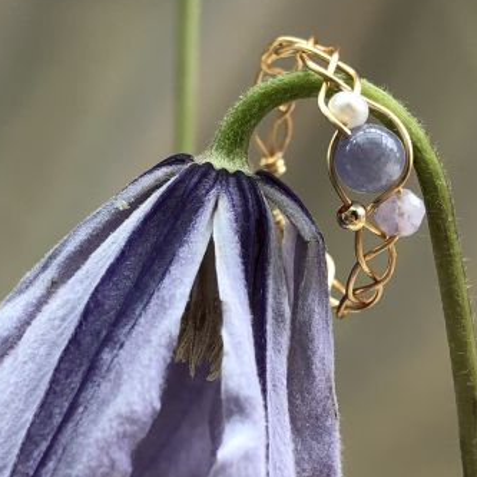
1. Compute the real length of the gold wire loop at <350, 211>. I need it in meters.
0.022 m
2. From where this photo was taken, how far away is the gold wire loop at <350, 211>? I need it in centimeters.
11.7 cm
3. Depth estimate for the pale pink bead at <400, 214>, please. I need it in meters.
0.117 m
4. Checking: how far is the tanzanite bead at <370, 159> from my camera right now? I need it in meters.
0.113 m
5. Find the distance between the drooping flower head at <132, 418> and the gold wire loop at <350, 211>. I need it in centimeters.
2.5 cm
